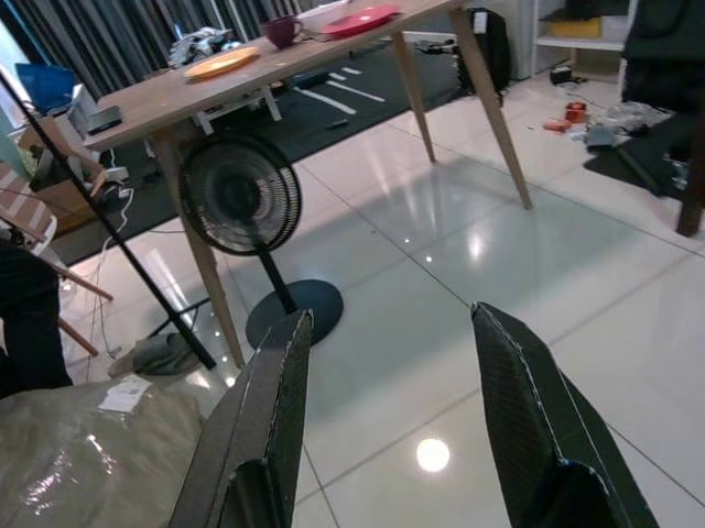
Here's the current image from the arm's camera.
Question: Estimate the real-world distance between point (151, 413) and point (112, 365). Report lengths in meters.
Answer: Around 0.714 m.

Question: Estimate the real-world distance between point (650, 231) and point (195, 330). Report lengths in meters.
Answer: Around 1.348 m.

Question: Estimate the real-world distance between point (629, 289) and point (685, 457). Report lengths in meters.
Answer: Around 0.415 m.

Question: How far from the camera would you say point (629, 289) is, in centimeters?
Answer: 106.6 cm or so.

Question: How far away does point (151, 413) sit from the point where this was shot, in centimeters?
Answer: Approximately 75.1 cm.

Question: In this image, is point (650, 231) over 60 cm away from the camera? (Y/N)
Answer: Y

